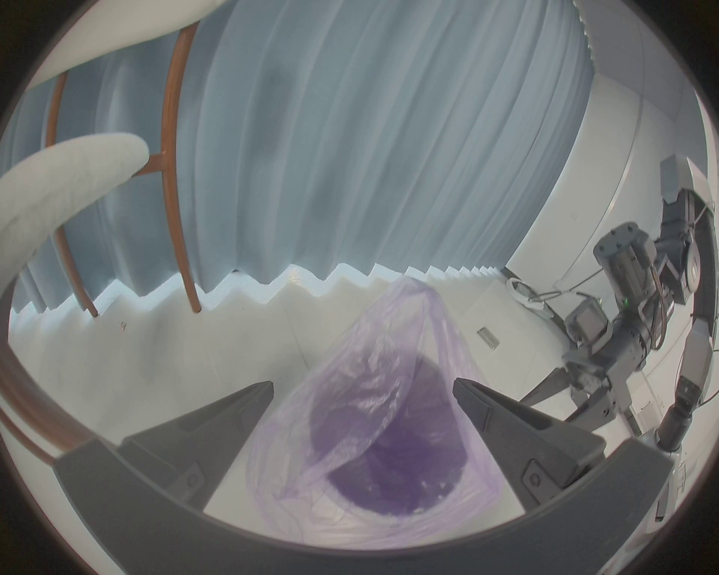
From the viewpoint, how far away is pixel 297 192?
465 millimetres

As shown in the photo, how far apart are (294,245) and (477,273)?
4.796 feet

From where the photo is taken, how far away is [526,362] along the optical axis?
758 millimetres

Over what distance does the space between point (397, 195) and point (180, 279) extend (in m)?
0.751

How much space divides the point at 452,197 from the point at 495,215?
50.4cm

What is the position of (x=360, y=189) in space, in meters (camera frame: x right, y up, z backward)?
(0.005, 0.295, -0.545)

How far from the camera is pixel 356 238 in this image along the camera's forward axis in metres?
0.689

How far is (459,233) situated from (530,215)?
1027 millimetres

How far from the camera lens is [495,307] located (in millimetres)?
1101

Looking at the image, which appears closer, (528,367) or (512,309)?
(528,367)

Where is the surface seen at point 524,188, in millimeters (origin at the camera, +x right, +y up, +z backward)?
(1060, 642, -924)

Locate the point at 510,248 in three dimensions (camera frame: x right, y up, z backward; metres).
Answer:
(1.407, 0.367, -1.499)

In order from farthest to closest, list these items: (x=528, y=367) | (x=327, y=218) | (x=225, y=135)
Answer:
(x=528, y=367), (x=327, y=218), (x=225, y=135)

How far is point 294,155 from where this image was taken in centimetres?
40.7

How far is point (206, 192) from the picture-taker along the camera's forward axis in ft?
1.053

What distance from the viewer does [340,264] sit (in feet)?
2.432

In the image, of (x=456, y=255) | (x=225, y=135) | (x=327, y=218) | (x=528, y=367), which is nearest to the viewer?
(x=225, y=135)

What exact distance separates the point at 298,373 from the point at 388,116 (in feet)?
2.312

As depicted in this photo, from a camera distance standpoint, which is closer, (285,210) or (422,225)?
(285,210)

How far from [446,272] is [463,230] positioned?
319mm

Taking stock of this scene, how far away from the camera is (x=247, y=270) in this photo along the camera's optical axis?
1.789ft

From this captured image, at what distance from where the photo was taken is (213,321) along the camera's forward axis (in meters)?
0.434
